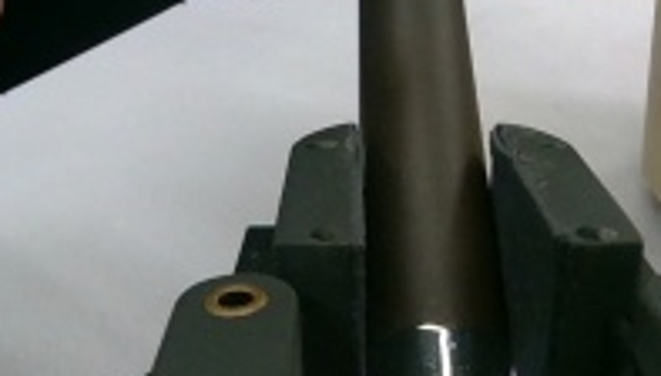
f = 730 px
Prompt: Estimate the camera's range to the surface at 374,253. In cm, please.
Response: 8.7 centimeters

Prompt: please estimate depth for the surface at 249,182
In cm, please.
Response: 29.9 centimeters

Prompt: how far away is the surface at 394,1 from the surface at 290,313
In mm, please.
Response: 57 millimeters

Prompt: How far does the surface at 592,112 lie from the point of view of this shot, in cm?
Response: 29.9 centimeters

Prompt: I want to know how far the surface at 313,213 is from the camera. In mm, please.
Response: 75 millimeters

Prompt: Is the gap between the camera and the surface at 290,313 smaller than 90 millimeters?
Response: Yep

